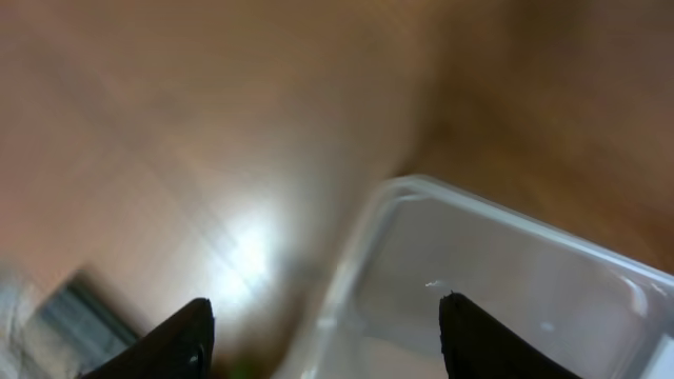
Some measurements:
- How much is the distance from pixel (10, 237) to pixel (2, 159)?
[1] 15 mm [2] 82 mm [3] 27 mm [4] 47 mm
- 2
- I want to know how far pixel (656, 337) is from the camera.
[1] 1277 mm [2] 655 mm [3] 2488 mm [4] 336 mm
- 4
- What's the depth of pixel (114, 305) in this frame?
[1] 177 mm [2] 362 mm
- 2
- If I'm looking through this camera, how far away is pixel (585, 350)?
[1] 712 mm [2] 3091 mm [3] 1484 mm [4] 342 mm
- 4
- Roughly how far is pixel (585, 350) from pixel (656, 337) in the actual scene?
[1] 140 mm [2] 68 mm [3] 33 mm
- 2
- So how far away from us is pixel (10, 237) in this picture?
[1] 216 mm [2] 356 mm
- 2
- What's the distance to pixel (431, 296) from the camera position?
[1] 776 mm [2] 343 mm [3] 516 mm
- 2
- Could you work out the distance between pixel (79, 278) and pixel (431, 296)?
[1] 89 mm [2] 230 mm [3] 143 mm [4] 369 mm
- 4
